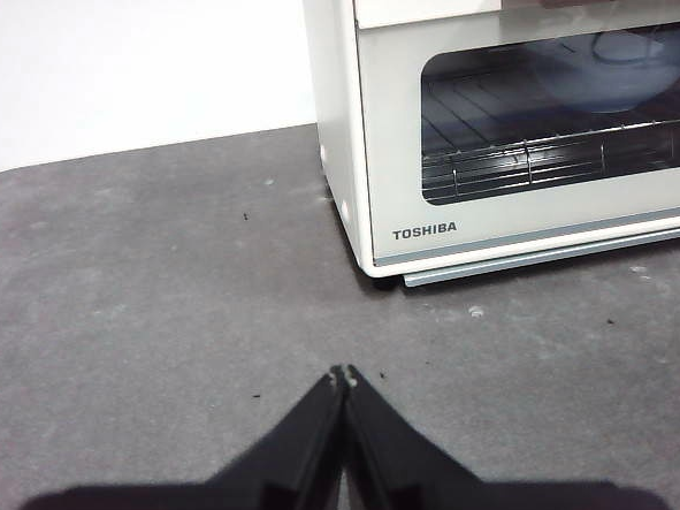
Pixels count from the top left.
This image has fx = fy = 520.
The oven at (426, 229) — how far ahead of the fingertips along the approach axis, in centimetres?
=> 21.7
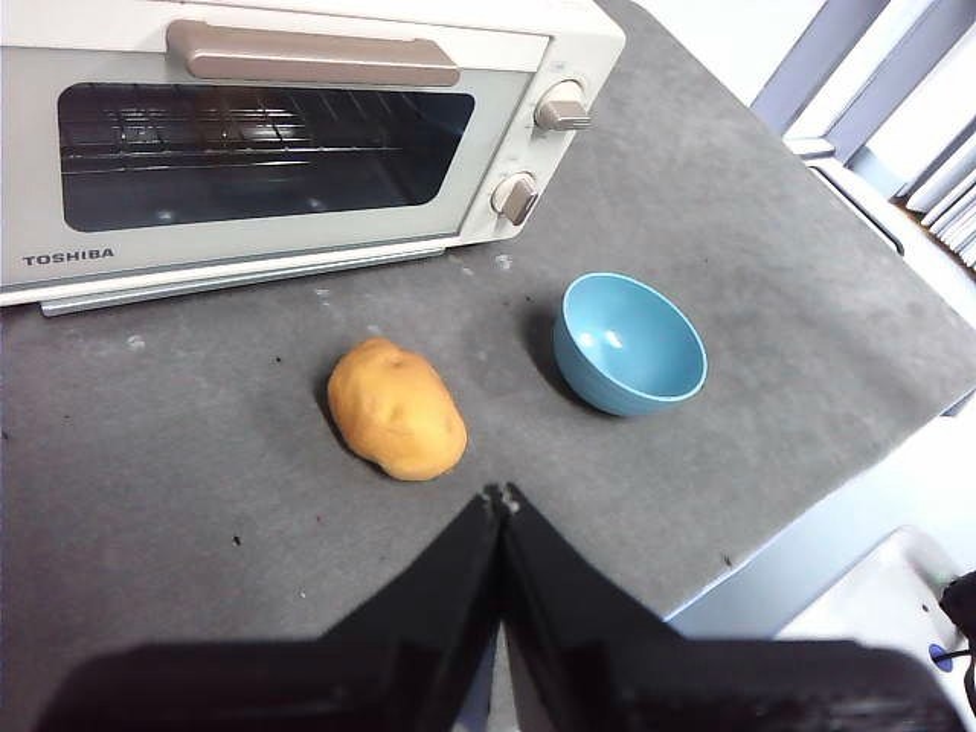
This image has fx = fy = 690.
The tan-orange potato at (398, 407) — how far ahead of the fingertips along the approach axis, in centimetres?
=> 25.6
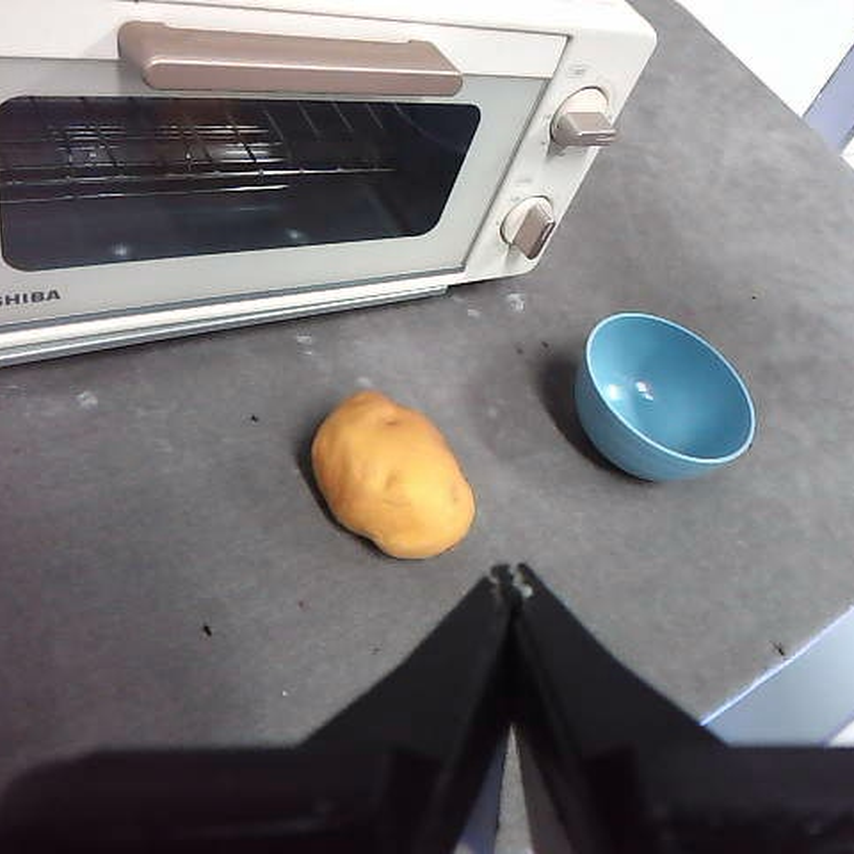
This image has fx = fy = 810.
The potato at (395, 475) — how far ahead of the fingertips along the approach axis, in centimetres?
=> 25.5
